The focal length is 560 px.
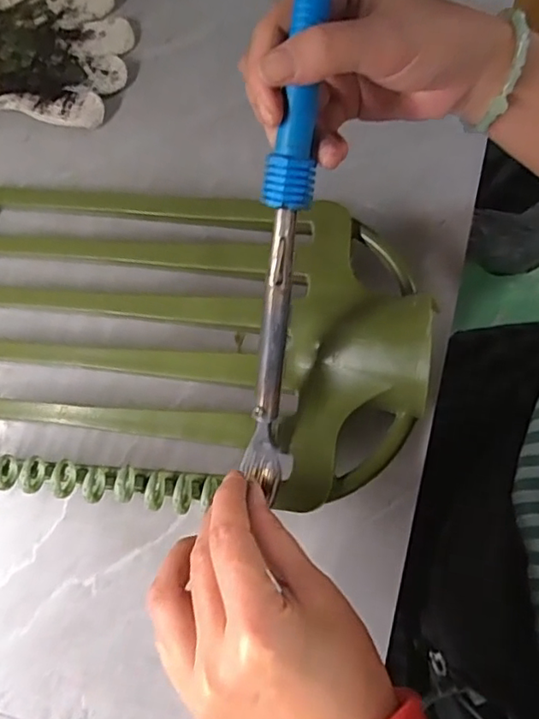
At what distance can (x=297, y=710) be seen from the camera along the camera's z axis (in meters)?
0.242

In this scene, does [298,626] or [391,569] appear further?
[391,569]

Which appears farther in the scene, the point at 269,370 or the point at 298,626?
the point at 269,370

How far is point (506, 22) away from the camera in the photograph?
0.275 m

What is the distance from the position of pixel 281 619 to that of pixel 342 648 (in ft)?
0.110

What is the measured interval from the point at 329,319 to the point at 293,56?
15.6 cm

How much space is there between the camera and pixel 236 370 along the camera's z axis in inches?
14.12

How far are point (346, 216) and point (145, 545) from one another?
0.824 ft

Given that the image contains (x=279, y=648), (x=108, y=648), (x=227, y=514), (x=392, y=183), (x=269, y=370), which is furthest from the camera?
(x=392, y=183)

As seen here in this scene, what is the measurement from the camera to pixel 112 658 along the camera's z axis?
14.23 inches

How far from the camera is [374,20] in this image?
245mm

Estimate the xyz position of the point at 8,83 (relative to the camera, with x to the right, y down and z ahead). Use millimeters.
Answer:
(-208, -223, 440)

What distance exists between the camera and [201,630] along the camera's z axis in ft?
0.841

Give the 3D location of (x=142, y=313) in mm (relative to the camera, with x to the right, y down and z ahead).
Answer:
(-86, -33, 383)

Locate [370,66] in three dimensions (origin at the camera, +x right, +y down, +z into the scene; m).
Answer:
(0.047, -0.137, 0.249)

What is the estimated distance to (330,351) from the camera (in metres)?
0.344

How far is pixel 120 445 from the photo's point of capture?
0.385 meters

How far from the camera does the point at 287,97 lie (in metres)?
0.253

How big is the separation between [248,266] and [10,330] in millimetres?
179

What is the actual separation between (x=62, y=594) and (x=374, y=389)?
0.772ft

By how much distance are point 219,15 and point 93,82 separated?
0.402ft

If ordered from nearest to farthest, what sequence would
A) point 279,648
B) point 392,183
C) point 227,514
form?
point 279,648, point 227,514, point 392,183

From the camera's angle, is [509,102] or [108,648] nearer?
[509,102]
